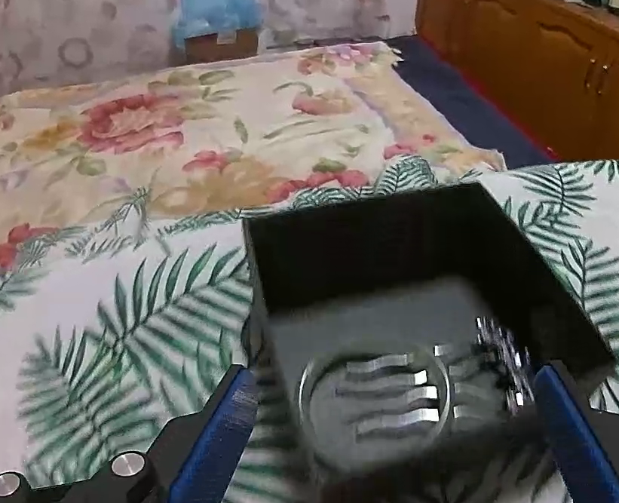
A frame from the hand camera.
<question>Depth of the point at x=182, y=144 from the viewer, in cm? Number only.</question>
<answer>93.2</answer>
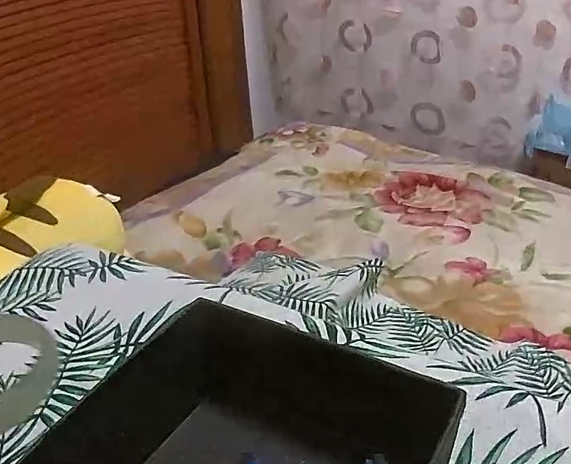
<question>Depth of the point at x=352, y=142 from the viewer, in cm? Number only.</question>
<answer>135.8</answer>
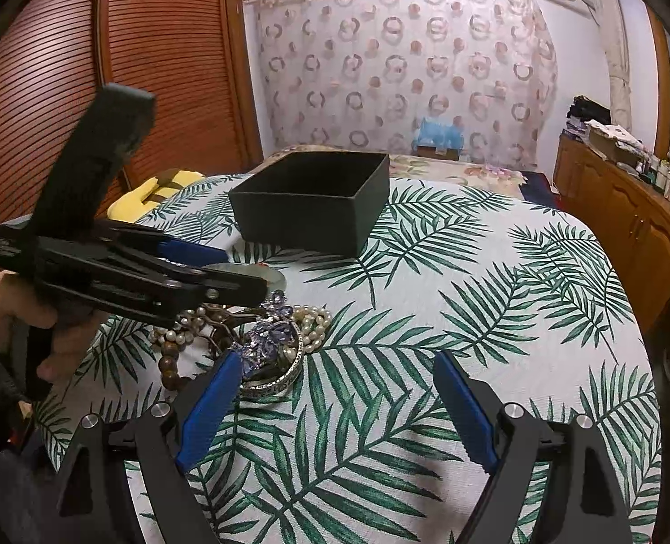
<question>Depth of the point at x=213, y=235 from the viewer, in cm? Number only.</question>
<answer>30.1</answer>
